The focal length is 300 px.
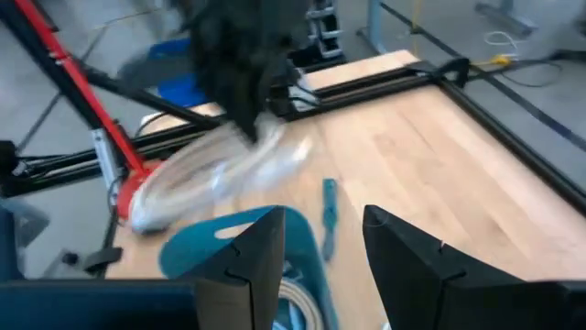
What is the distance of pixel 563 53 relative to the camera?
6.884 feet

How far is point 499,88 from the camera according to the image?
1.985 metres

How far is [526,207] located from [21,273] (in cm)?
130.7

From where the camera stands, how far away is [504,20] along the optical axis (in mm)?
2552

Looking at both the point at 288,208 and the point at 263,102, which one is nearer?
the point at 263,102

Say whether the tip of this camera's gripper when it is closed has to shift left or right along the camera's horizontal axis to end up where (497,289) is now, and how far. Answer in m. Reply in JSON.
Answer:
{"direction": "right", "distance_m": 0.020}

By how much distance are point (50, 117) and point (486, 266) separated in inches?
135.90

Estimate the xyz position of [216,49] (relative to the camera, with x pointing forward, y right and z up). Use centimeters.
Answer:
(23.5, -6.1, 9.3)

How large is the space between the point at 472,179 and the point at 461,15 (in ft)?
9.886

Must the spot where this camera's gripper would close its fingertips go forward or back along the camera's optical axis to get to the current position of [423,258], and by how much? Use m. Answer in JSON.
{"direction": "back", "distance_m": 0.043}

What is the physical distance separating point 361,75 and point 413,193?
1.258 ft

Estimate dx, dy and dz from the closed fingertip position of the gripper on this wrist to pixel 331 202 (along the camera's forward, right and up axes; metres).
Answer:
(0.390, 0.053, -0.040)

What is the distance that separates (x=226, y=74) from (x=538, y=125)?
2.085m

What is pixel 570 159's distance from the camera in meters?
1.504

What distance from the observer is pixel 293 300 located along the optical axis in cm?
36.2

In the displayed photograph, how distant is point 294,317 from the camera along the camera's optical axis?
36.5 centimetres

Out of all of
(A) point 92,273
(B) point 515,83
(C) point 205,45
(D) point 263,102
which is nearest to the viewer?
(C) point 205,45

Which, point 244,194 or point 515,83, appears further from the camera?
point 515,83

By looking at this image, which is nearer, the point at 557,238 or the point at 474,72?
the point at 557,238

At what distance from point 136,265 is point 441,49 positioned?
2676 mm

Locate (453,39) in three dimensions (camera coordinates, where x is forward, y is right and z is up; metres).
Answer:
(2.502, 1.354, 1.078)

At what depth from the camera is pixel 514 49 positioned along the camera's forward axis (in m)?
2.277

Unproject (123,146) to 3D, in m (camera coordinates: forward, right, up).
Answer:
(0.502, -0.290, 0.035)

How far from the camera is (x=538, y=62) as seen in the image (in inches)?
83.40

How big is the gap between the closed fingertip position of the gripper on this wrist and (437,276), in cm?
5.3

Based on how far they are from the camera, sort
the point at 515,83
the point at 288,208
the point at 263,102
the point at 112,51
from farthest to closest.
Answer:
the point at 112,51, the point at 515,83, the point at 288,208, the point at 263,102

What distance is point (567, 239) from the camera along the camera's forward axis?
1.323 feet
